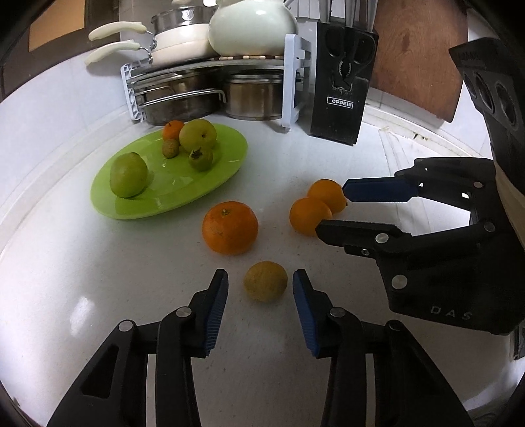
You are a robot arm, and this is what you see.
Would it be a mistake to describe the orange at (230, 226) as being to the left of the black knife block at (347, 58) in this photo?
A) no B) yes
A) no

With the camera looking straight north, which compass direction, east or west, leads from the orange at (230, 226) toward the black knife block at (347, 58)?
A) east B) west
A) east

